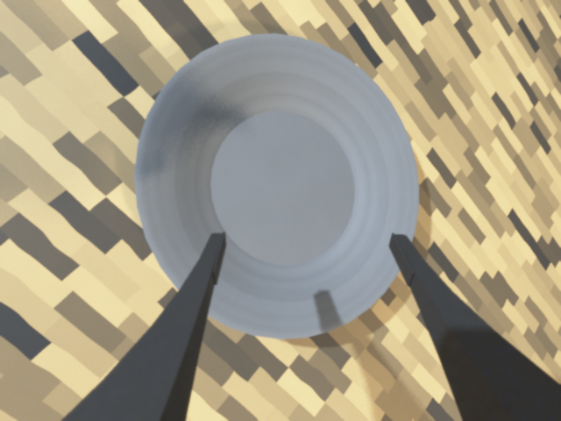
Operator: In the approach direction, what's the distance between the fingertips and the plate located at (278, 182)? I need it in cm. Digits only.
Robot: 7
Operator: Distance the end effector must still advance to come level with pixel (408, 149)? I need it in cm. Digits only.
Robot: 9
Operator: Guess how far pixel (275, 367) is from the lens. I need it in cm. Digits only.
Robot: 17
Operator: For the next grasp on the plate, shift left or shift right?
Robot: left
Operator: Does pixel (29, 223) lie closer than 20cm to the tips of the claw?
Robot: Yes
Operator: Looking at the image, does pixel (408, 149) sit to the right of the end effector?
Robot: Yes
